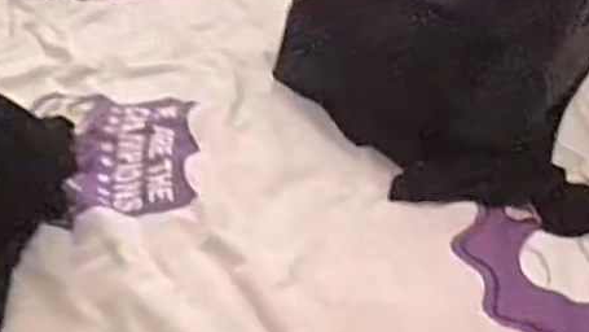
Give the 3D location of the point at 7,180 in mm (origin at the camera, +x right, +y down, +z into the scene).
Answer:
(-260, 14, 763)

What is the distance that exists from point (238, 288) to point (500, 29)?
40.2cm

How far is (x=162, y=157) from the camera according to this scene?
2.911 ft

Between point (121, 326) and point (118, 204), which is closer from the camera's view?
point (121, 326)

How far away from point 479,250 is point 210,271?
0.251m

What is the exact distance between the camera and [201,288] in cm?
72.6

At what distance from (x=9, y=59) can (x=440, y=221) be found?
62.0cm

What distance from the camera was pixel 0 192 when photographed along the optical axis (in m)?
0.756

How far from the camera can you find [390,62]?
0.937m

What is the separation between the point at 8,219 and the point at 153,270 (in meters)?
0.140

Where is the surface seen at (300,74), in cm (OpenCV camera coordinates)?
(0.9, -11.3, 99.6)

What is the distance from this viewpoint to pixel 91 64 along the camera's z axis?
1.062 meters

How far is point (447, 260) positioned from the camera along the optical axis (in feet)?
2.415

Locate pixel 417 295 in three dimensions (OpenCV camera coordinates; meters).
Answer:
(0.109, 0.113, 0.699)

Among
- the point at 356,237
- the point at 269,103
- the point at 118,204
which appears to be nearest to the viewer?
the point at 356,237

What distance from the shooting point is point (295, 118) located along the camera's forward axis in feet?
3.109

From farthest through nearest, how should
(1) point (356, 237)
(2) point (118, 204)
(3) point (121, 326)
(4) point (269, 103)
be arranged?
(4) point (269, 103) > (2) point (118, 204) > (1) point (356, 237) > (3) point (121, 326)

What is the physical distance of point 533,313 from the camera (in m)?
0.683

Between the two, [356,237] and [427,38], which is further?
[427,38]

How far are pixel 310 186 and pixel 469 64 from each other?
9.08 inches

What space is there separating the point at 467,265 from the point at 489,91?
23.4 centimetres

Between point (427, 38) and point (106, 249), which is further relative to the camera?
point (427, 38)

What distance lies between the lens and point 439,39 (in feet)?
2.964
